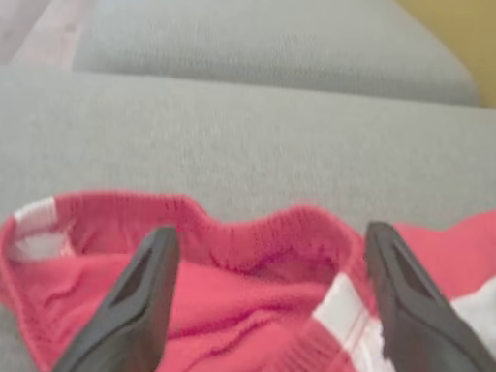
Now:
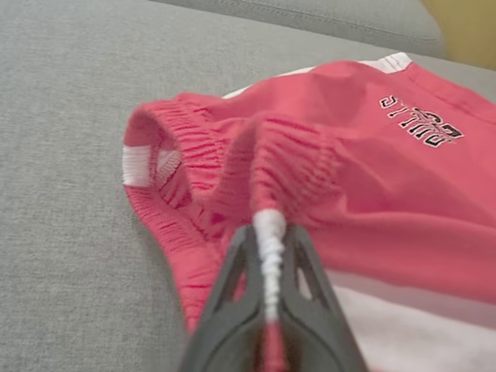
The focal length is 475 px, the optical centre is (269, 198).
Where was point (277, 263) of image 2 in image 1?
moved
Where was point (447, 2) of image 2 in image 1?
[473, 44]
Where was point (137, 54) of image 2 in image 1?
[156, 142]
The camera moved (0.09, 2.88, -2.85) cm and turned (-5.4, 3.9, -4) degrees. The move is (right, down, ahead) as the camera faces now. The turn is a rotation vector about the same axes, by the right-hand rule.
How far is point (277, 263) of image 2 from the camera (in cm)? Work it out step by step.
In image 1: it moved, so can't triangulate
Estimated depth ≈ 8.8 cm
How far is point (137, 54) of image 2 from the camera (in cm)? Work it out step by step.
In image 1: (156, 142)
Lens distortion: small
Corrected for the turn = (156, 142) rotated by (5.4, -3.9, 4) degrees = (125, 85)
Shift in y = 85 − 54 = 31 px
Pixels from centre = 85 − 198 = -113 px
Depth = (focal length × move down − pixels from centre × move ahead) / shift = (475 × 2.88 − (-113) × (-2.85)) / 31 = (1368 − 322.05) / 31 = 1045.95 / 31 = 33.7 cm
